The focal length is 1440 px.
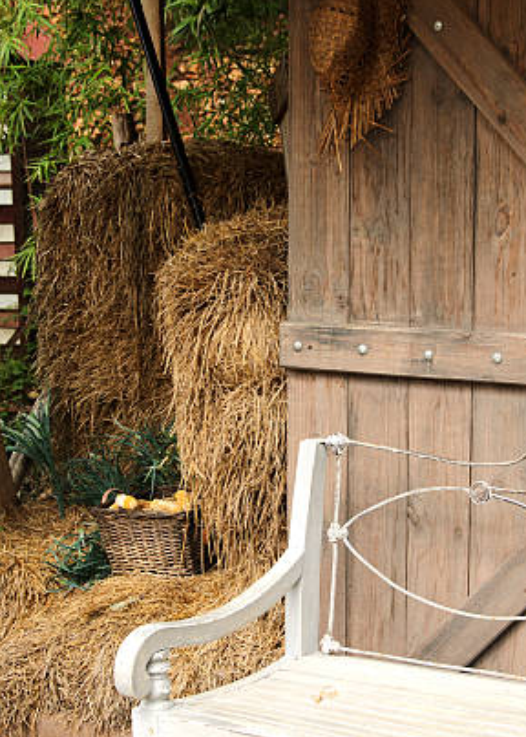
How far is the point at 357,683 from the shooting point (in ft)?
10.9

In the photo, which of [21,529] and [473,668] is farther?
[21,529]

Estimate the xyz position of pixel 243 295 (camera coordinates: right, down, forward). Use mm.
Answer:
(-58, -219, 4343)

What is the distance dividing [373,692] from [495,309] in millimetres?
938

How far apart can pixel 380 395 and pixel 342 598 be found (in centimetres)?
55

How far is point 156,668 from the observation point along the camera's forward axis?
3.16 metres

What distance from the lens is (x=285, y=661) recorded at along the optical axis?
138 inches

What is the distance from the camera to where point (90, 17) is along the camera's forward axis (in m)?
7.02

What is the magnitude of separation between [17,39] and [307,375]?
3.85 meters

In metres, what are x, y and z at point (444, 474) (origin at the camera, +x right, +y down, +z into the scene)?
(0.45, 0.26, 3.56)

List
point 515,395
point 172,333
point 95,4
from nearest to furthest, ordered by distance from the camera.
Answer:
1. point 515,395
2. point 172,333
3. point 95,4

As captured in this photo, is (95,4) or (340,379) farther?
(95,4)

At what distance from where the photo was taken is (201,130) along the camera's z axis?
23.5 ft

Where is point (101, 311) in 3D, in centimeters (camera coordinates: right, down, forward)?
(-65, -23, 577)

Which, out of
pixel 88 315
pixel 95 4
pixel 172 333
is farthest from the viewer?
pixel 95 4

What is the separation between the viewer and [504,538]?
3480 mm

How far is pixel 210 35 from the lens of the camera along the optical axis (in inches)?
267

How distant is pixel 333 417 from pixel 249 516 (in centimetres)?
78

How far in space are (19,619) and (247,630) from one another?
82 cm

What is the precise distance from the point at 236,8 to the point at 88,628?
3243 mm

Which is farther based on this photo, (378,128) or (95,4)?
(95,4)

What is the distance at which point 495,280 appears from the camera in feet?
11.2

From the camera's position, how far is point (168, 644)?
3.18m
